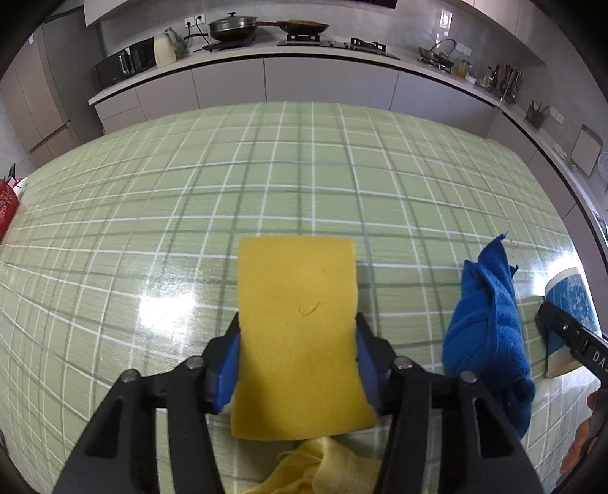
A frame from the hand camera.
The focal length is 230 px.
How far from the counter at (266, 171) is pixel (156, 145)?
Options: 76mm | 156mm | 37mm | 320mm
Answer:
156mm
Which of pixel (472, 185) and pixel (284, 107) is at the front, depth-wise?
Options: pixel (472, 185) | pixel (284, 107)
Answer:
pixel (472, 185)
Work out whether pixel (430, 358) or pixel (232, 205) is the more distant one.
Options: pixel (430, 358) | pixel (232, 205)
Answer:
pixel (232, 205)
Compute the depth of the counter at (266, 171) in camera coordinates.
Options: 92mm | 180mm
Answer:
180mm
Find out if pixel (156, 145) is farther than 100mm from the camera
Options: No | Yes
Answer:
Yes
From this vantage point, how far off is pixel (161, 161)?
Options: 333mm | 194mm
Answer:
194mm
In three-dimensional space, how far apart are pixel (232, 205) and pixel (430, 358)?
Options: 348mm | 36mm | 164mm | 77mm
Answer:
164mm
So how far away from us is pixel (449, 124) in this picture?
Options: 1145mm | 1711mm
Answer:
1145mm
